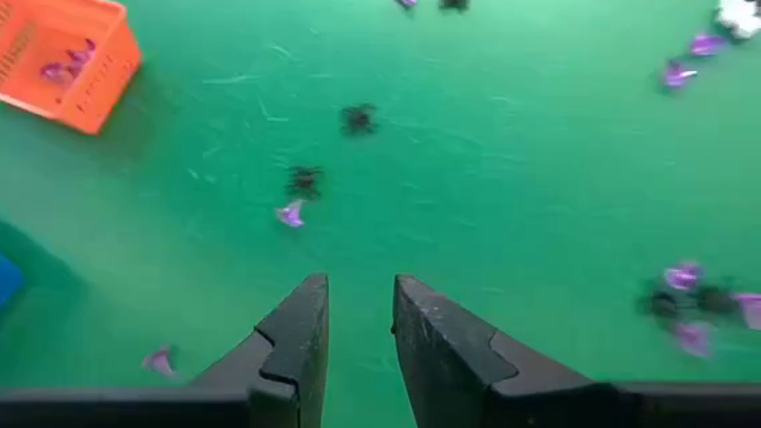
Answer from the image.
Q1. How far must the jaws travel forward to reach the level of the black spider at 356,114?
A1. About 27.6 cm.

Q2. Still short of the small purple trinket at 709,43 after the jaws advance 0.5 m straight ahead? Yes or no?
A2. No.

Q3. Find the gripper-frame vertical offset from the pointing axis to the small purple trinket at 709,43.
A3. 6.8 cm up.

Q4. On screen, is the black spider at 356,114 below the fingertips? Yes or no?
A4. No.

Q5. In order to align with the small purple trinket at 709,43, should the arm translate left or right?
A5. Right.

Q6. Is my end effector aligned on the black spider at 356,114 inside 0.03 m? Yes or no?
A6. Yes.

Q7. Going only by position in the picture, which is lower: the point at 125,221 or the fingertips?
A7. The fingertips.

